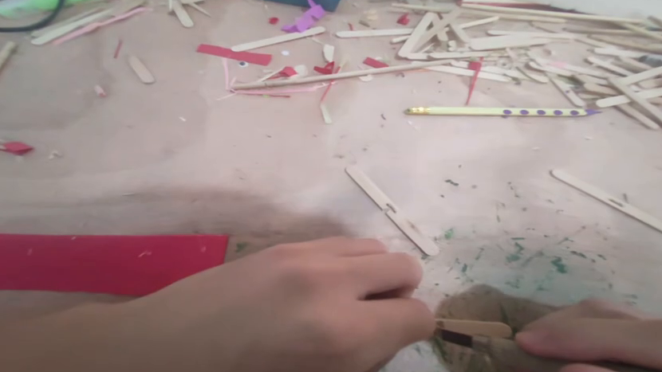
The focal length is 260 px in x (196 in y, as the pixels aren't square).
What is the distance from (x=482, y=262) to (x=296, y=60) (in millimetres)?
252

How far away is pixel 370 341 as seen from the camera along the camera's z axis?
78mm

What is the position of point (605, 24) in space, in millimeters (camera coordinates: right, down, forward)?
(298, -233, 279)

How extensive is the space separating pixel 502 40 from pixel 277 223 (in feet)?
1.042

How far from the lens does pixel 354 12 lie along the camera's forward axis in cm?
25.9

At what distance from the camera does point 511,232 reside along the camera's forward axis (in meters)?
0.171

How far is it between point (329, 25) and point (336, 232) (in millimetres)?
261

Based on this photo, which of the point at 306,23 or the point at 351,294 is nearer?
the point at 351,294

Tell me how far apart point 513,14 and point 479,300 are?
365 millimetres

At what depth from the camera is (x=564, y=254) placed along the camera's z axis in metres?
0.167

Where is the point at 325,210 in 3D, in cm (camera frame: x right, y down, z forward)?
(-0.4, 2.2, 16.8)

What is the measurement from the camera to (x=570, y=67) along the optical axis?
0.791ft

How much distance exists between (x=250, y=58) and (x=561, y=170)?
27.8 cm

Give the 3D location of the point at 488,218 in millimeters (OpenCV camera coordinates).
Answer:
(105, 29, 174)

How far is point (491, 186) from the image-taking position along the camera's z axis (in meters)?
0.186

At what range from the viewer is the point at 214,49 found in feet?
0.729

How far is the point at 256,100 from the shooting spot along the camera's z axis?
0.203m

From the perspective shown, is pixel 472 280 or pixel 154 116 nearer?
pixel 472 280

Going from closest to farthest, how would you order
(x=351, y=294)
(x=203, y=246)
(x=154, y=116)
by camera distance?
(x=351, y=294), (x=203, y=246), (x=154, y=116)

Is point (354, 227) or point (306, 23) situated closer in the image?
point (354, 227)

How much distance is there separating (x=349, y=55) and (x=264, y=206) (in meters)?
0.195

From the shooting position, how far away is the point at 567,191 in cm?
18.8

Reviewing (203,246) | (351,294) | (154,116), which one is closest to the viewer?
(351,294)
